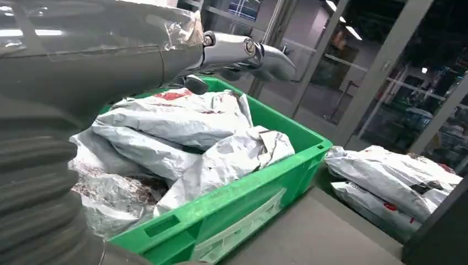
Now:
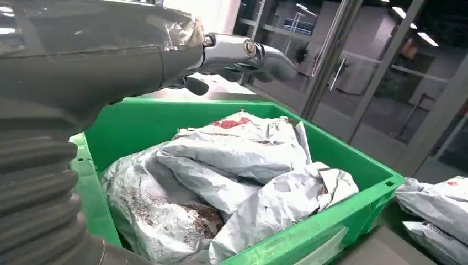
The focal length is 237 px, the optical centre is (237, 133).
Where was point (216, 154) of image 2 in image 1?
[158, 123]
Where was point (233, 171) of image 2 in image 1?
[177, 141]
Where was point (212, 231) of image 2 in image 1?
[157, 199]
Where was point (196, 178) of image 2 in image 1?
[137, 147]
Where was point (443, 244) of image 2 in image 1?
[359, 197]
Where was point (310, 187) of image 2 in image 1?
[252, 149]
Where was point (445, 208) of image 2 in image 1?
[362, 168]
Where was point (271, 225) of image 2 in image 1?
[215, 184]
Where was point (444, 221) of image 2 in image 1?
[361, 178]
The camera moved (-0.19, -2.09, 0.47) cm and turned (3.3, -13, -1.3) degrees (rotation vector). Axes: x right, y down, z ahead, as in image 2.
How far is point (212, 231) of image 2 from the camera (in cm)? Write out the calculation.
Match in image 1: (157, 199)
Lens distortion: small
Corrected for the turn = (157, 199) rotated by (-3.3, 13, 1.3) degrees = (211, 209)
Parallax in y = 209 − 231 = -22 px
Pixels from centre = 209 − 133 = 76 px
Depth = (focal length × move down − pixels from centre × move ahead) ÷ parallax = (237 × (-2.09) − 76 × 0.47) ÷ (-22) = (-495.33 − 35.72) ÷ (-22) = -531.05 ÷ (-22) = 24.1 cm
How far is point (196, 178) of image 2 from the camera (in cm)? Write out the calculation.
Match in image 1: (137, 147)
Lens distortion: small
Corrected for the turn = (137, 147) rotated by (-3.3, 13, 1.3) degrees = (195, 158)
Parallax in y = 158 − 178 = -20 px
Pixels from centre = 158 − 133 = 25 px
Depth = (focal length × move down − pixels from centre × move ahead) ÷ parallax = (237 × (-2.09) − 25 × 0.47) ÷ (-20) = (-495.33 − 11.75) ÷ (-20) = -507.08 ÷ (-20) = 25.4 cm
